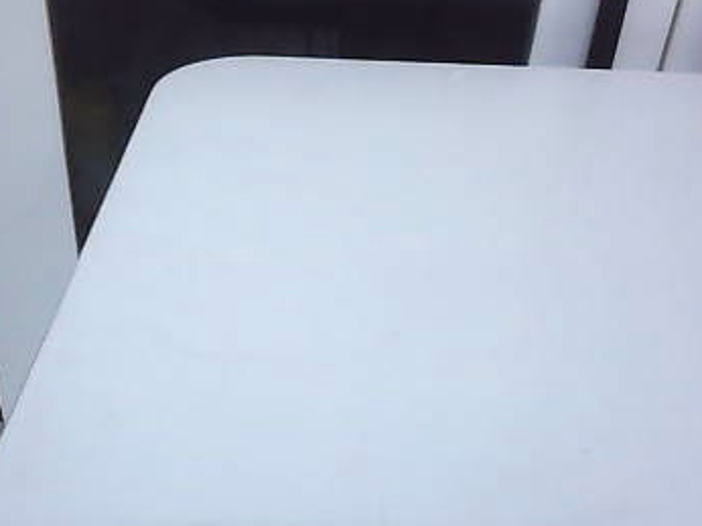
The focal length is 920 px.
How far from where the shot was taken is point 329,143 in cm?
39.3

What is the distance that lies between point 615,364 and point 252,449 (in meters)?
0.114

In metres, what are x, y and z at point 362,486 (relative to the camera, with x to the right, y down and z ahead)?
(0.003, 0.057, 0.233)

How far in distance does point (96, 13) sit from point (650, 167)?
0.963 feet

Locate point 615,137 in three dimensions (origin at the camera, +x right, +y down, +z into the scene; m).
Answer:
(0.112, -0.053, 0.413)

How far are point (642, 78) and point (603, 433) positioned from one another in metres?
0.261

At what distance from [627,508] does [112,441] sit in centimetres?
13.2

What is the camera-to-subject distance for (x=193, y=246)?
0.319 meters

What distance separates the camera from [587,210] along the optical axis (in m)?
0.359

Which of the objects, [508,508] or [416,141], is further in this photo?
[416,141]

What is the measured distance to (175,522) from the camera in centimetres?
21.8

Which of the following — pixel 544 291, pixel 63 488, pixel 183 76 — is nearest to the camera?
pixel 63 488

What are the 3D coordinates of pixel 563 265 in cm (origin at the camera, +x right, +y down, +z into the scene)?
(7.2, 0.1, 32.6)

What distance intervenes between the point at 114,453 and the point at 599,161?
245 mm

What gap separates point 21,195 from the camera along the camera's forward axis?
546 millimetres

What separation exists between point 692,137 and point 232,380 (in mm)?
251

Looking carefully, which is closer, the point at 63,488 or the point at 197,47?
the point at 63,488

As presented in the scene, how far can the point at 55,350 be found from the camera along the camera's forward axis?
0.875 feet

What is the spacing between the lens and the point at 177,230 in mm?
328

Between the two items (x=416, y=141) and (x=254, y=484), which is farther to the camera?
(x=416, y=141)

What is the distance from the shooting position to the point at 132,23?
1.639 feet

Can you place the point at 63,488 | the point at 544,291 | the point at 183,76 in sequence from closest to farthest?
1. the point at 63,488
2. the point at 544,291
3. the point at 183,76

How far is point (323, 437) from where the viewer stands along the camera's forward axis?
24.7 centimetres
